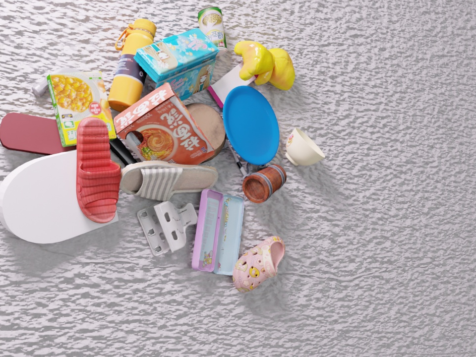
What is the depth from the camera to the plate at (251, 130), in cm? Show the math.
Edge pixels: (238, 86), (264, 164)
True span across the view: about 22.6 cm
Span in the image = sqrt((264 - 238)^2 + (164 - 86)^2) = 82 px
Focal length: about 450 px
Distance from the camera = focal length * true span / span in the image = 450 * 22.6 / 82 = 124.0 cm
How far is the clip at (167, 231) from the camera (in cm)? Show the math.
Edge pixels: (144, 234), (197, 215)
True span across the view: about 14.0 cm
Span in the image = sqrt((197 - 144)^2 + (234 - 215)^2) = 56 px
Distance from the camera = focal length * true span / span in the image = 450 * 14.0 / 56 = 112.5 cm
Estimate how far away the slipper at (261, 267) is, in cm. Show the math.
Edge pixels: (232, 281), (284, 248)
True span across the view: about 16.5 cm
Span in the image = sqrt((284 - 232)^2 + (281 - 248)^2) = 62 px
Distance from the camera = focal length * true span / span in the image = 450 * 16.5 / 62 = 119.8 cm
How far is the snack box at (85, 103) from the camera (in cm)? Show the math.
Edge pixels: (59, 73), (75, 145)
True span across the view: about 17.3 cm
Span in the image = sqrt((75 - 59)^2 + (145 - 73)^2) = 74 px
Distance from the camera = focal length * true span / span in the image = 450 * 17.3 / 74 = 105.2 cm
